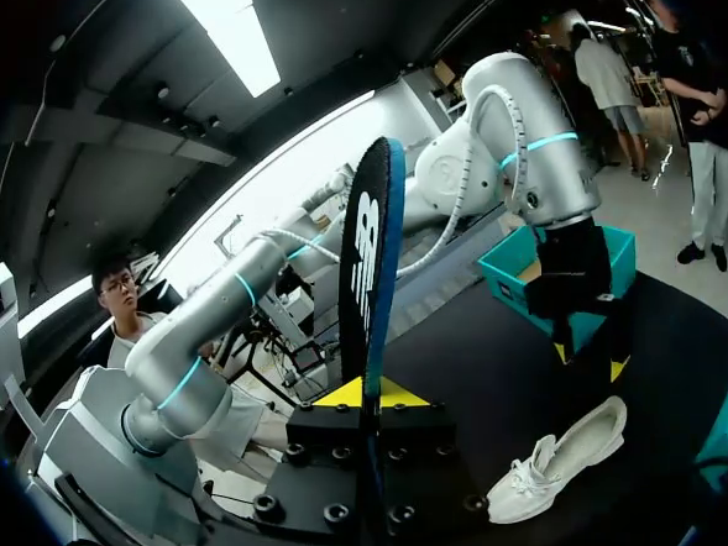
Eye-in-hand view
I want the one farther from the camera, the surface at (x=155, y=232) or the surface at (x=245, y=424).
My answer is the surface at (x=155, y=232).
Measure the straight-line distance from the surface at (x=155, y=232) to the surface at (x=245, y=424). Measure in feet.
Straight line: 17.5 feet.
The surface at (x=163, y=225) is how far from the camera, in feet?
Roughly 13.6 feet.
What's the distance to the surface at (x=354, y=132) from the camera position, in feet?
It's roughly 13.9 feet from the lens.
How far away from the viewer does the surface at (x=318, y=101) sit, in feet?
13.0 feet, roughly.
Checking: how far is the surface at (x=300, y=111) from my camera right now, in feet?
13.1 feet.
